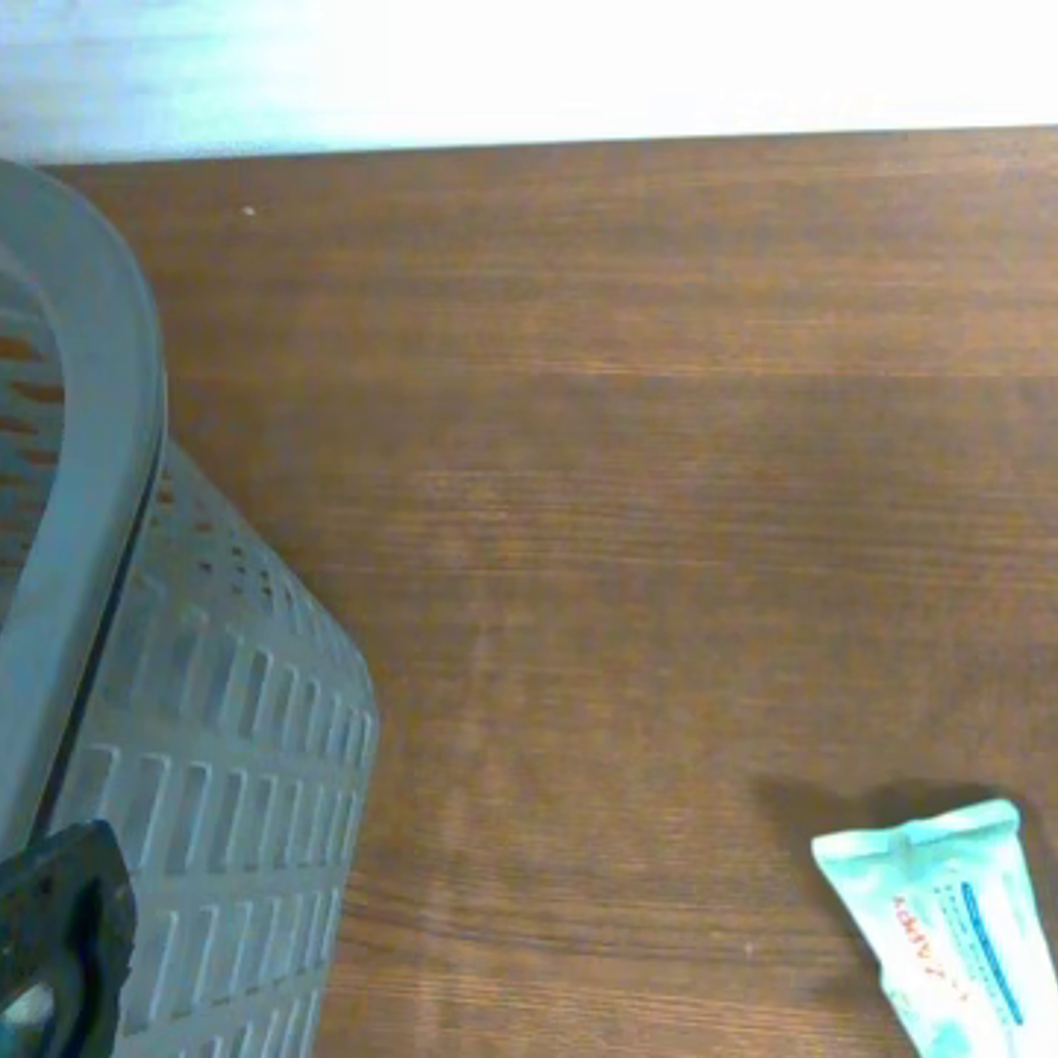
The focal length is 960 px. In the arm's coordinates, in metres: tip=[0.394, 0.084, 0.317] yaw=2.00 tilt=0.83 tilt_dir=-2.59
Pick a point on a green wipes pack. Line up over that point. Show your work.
Green wipes pack: at (927, 877)
Going straight down, the gripper lands at: (713, 890)
Error right in the picture ≈ 0.083 m
Error up in the picture ≈ 0.005 m
Picture right, in the arm's axes = (cos(yaw), sin(yaw)) = (cos(2.00), sin(2.00)) = (-0.416, 0.909)
Picture up, in the arm's axes = (-sin(yaw), cos(yaw)) = (-0.909, -0.416)
Move = error right · picture right + error up · picture up = 0.083 · (-0.416, 0.909) + 0.005 · (-0.909, -0.416) = (-0.039, 0.073) m
Goal = tip + move = (0.394, 0.084) + (-0.039, 0.073) = (0.355, 0.157) m
Length of the move = √((-0.039)² + 0.073²) = 0.083 m
Lined up to begin with (within 0.02 m)? 0.083 ≥ 0.02, so no
